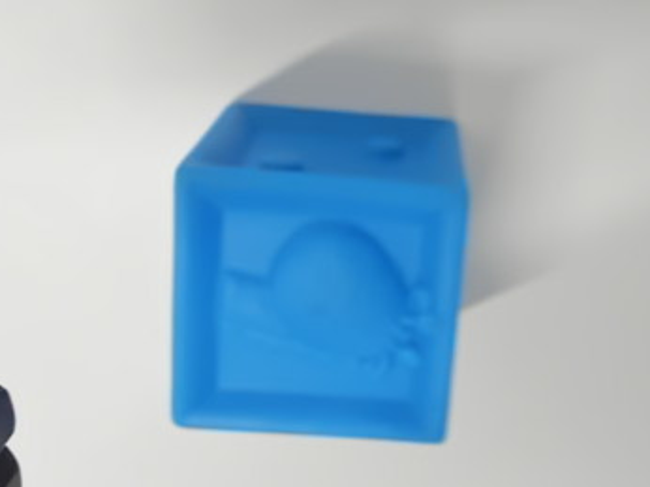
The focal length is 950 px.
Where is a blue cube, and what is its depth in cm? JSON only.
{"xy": [320, 219], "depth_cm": 16.7}
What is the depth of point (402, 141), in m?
0.199
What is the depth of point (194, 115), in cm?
21.9
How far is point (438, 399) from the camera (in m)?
0.178
